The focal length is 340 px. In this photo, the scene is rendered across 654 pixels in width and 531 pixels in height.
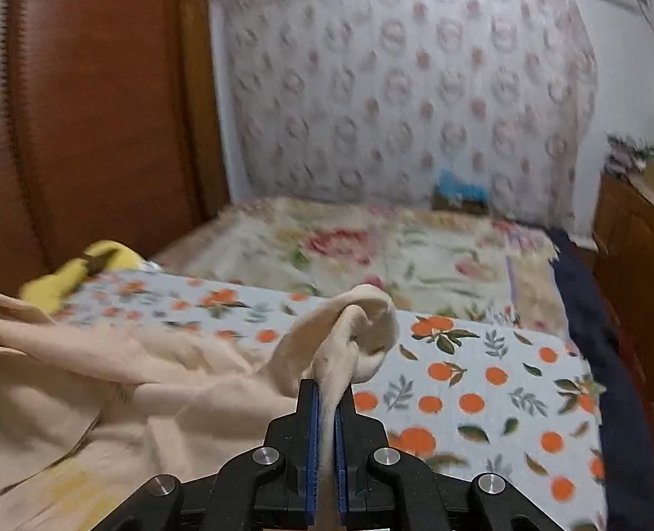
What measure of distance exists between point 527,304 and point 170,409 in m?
0.871

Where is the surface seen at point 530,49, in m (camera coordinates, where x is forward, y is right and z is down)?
(1.342, 1.110, -1.244)

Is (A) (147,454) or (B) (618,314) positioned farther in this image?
(B) (618,314)

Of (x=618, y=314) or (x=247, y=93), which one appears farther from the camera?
(x=247, y=93)

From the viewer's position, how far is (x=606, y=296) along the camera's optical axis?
4.516 feet

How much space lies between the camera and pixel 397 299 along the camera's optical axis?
0.843 m

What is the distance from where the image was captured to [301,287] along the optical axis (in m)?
0.917

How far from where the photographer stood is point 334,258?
41.60 inches

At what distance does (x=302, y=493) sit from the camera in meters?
0.065

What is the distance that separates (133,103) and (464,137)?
166.2 cm

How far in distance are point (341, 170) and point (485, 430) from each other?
2.002 meters

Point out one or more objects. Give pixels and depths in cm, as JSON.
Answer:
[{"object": "garment", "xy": [80, 397], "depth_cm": 18.2}]

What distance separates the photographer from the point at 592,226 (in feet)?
5.323

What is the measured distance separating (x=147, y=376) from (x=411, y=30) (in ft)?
6.729

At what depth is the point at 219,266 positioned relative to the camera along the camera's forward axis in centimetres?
102.2

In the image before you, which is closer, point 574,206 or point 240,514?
point 240,514

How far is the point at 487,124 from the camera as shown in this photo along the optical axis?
165.9 centimetres

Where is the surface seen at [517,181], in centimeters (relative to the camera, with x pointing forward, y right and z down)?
(171.2, 109.5, -51.9)
